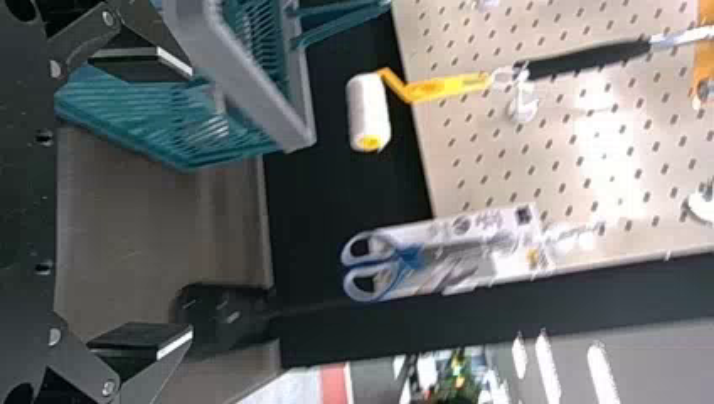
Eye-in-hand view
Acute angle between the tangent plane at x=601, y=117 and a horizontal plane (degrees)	89
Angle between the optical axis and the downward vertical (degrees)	79
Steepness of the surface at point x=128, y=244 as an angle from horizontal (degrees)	0
